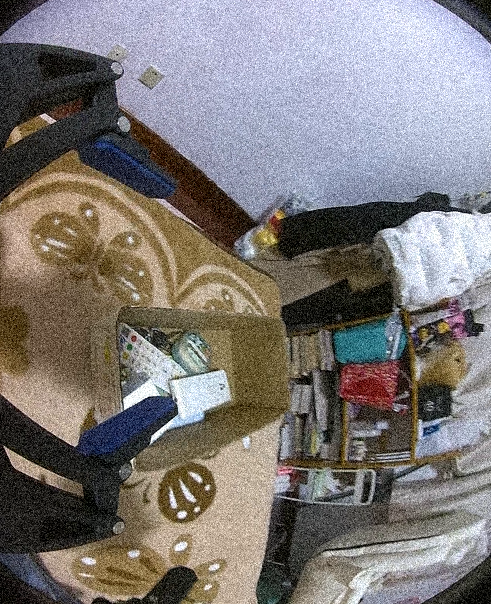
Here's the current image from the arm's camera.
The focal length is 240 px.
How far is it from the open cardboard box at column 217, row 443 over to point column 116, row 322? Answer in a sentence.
That's roughly 16.5cm.
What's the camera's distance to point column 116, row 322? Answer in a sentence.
Point column 116, row 322 sits about 16.9cm away.
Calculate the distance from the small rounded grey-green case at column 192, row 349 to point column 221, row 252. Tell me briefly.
Best guess: 26.4cm.
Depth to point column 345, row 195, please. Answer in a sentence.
It's 105.4cm away.
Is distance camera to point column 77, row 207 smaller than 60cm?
Yes
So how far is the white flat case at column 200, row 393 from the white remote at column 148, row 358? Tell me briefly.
~8.4cm
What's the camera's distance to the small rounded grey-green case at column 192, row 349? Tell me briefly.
Close to 29.8cm.
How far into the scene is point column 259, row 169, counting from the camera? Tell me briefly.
Approximately 101.1cm.
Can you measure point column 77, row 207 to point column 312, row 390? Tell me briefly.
Around 114.5cm, point to point.
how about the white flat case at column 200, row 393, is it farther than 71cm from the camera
No
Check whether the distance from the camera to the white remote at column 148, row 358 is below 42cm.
Yes
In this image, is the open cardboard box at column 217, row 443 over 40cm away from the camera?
No
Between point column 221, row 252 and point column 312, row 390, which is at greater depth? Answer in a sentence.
It would be point column 312, row 390.
